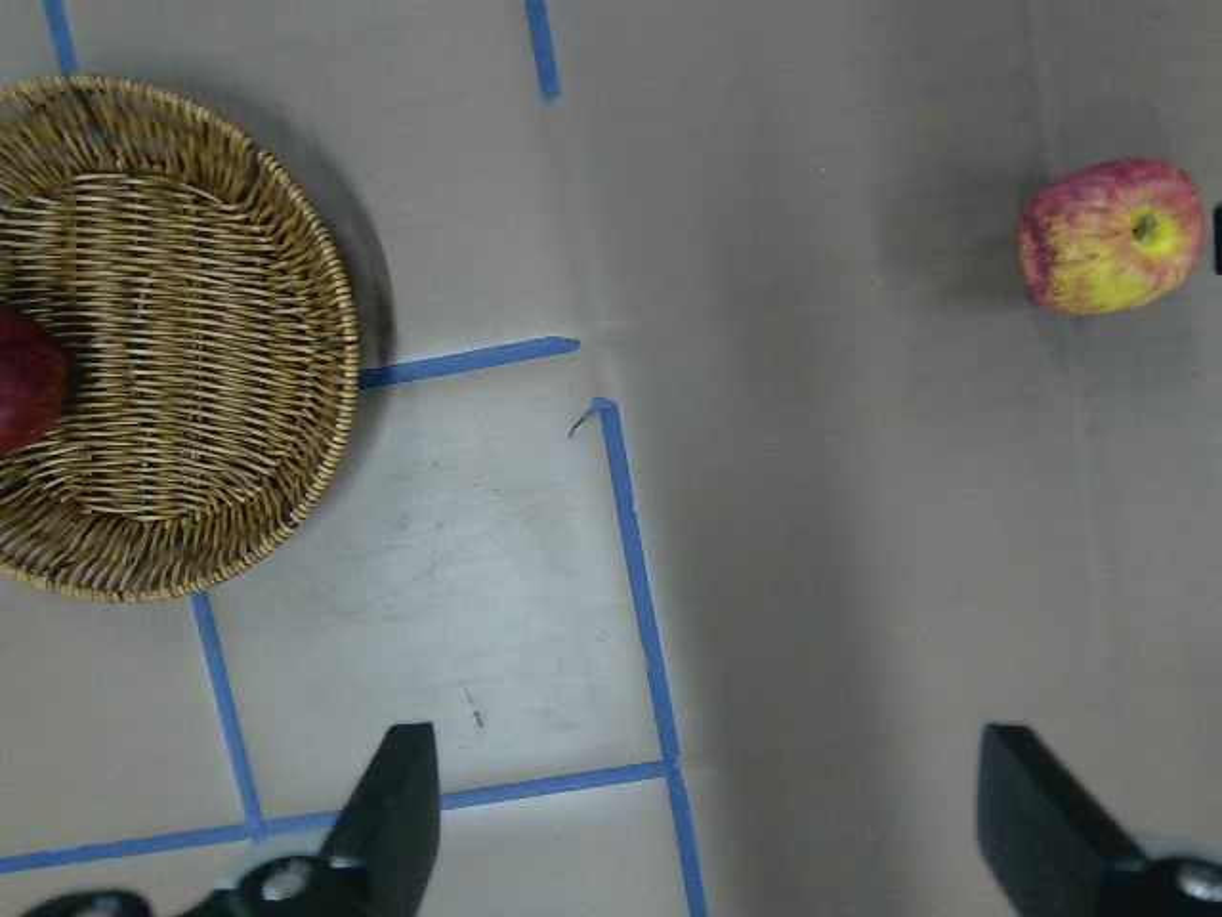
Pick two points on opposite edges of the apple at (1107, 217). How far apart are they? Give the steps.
True size ≈ 6.5 cm
Edges: (1097, 164), (1126, 308)
Size in the image = √((1126 - 1097)² + (308 - 164)²) = 147 px
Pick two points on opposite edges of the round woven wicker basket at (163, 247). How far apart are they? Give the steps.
True size ≈ 23.6 cm
Edges: (179, 98), (179, 595)
Size in the image = 595 - 98 = 497 px
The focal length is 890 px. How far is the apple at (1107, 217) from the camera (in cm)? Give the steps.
Distance from the camera = focal length · true size / size in the image = 890 · 6.5 / 147 = 39.4 cm
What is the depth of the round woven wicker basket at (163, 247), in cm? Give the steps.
Distance from the camera = focal length · true size / size in the image = 890 · 23.6 / 497 = 42.3 cm
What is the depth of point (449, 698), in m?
0.488
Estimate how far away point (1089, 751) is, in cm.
48.9
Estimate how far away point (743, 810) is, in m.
0.494
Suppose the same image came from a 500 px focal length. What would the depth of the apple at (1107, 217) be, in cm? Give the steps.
Distance from the camera = focal length · true size / size in the image = 500 · 6.5 / 147 = 22.1 cm
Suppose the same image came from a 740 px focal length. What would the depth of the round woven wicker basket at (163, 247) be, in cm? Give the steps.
Distance from the camera = focal length · true size / size in the image = 740 · 23.6 / 497 = 35.1 cm
